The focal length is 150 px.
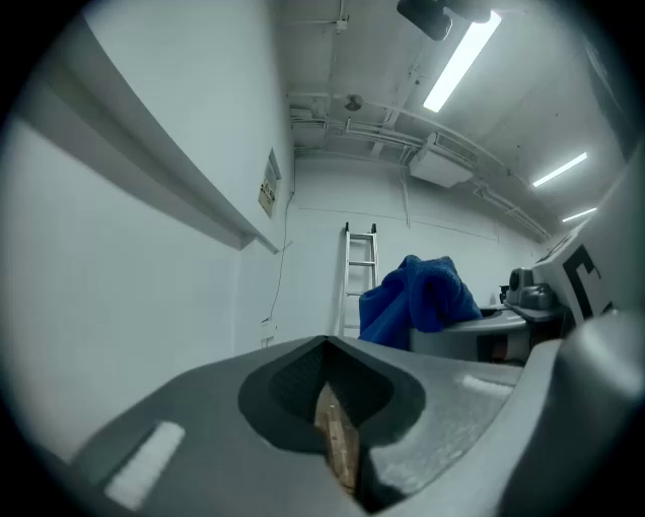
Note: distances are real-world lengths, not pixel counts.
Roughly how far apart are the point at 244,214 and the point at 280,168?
951 millimetres

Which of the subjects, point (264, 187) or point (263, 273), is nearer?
point (264, 187)

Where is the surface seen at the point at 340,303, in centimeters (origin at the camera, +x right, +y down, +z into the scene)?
(22.6, 57.1, 190.0)

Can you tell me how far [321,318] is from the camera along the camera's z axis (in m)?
1.852

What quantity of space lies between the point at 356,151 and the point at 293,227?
5.417ft

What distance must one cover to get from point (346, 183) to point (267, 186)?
1319mm

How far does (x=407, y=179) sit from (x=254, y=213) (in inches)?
100.60

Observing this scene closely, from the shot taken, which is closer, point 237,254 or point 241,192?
point 241,192

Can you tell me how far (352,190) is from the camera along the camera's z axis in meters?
2.184

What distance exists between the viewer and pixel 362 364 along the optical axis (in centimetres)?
6.7

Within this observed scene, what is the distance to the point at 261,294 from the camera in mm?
1464

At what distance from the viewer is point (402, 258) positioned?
80.22 inches

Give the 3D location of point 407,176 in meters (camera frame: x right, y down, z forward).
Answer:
(1.487, -1.453, 2.299)

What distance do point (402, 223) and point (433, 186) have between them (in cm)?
120.2

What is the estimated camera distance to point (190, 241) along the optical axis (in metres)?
0.646

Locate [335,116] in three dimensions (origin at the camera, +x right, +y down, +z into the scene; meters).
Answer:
(0.156, -1.824, 1.539)

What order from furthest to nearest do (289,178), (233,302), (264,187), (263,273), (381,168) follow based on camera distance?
(381,168)
(289,178)
(263,273)
(264,187)
(233,302)

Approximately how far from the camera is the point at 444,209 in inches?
88.78

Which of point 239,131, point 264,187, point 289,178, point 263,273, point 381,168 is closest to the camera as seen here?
point 239,131

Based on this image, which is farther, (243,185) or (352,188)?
(352,188)

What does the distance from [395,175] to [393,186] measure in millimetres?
250

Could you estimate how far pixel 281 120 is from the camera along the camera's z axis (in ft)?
4.173

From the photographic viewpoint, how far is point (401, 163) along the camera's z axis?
2185 mm
